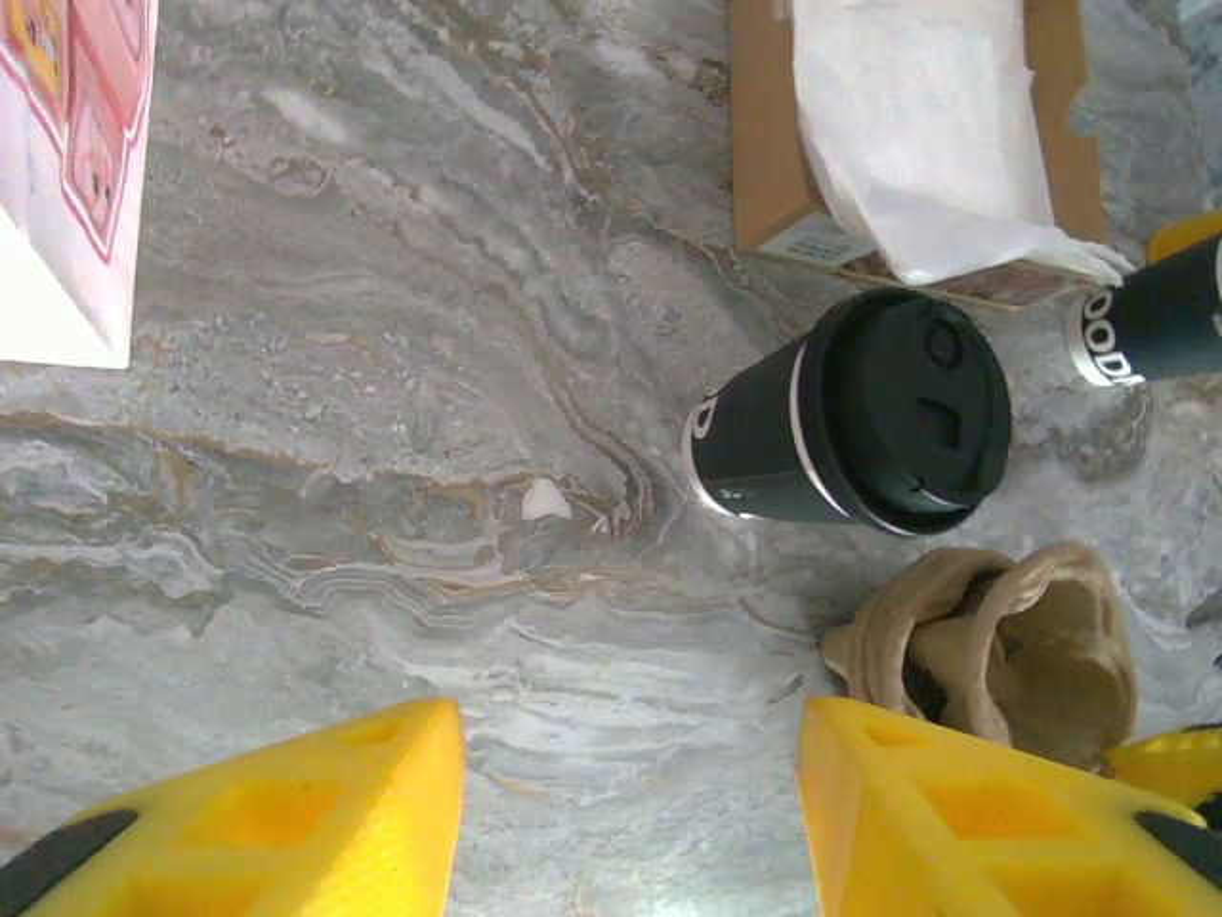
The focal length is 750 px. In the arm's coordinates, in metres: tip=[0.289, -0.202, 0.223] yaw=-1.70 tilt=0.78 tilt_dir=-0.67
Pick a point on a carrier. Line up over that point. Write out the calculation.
Carrier: at (1012, 640)
Spot straight below the gripper: (376, 655)
Error right in the picture ≈ 0.272 m
Error up in the picture ≈ 0.002 m
Picture right, in the arm's axes = (cos(yaw), sin(yaw)) = (cos(-1.70), sin(-1.70)) = (-0.129, -0.992)
Picture up, in the arm's axes = (-sin(yaw), cos(yaw)) = (0.992, -0.129)
Move = error right × picture right + error up × picture up = 0.272 × (-0.129, -0.992) + 0.002 × (0.992, -0.129) = (-0.033, -0.270) m
Goal = tip + move = (0.289, -0.202) + (-0.033, -0.270) = (0.256, -0.472) m
Distance to move = √((-0.033)² + (-0.270)²) = 0.272 m
Lined up already (within 0.02 m)? 0.272 ≥ 0.02, so no
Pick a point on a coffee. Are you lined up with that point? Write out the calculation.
Coffee: at (860, 411)
Spot straight below the gripper: (376, 655)
Error right in the picture ≈ 0.125 m
Error up in the picture ≈ 0.078 m
Picture right, in the arm's axes = (cos(yaw), sin(yaw)) = (cos(-1.70), sin(-1.70)) = (-0.129, -0.992)
Picture up, in the arm's axes = (-sin(yaw), cos(yaw)) = (0.992, -0.129)
Move = error right × picture right + error up × picture up = 0.125 × (-0.129, -0.992) + 0.078 × (0.992, -0.129) = (0.061, -0.134) m
Goal = tip + move = (0.289, -0.202) + (0.061, -0.134) = (0.350, -0.336) m
Distance to move = √(0.061² + (-0.134)²) = 0.147 m
Lined up (within 0.02 m)? 0.147 ≥ 0.02, so no
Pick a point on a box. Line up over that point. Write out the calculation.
Box: at (898, 115)
Spot straight below the gripper: (376, 655)
Error right in the picture ≈ 0.245 m
Error up in the picture ≈ 0.276 m
Picture right, in the arm's axes = (cos(yaw), sin(yaw)) = (cos(-1.70), sin(-1.70)) = (-0.129, -0.992)
Picture up, in the arm's axes = (-sin(yaw), cos(yaw)) = (0.992, -0.129)
Move = error right × picture right + error up × picture up = 0.245 × (-0.129, -0.992) + 0.276 × (0.992, -0.129) = (0.242, -0.279) m
Goal = tip + move = (0.289, -0.202) + (0.242, -0.279) = (0.531, -0.481) m
Distance to move = √(0.242² + (-0.279)²) = 0.369 m
Lined up already (within 0.02 m)? 0.369 ≥ 0.02, so no
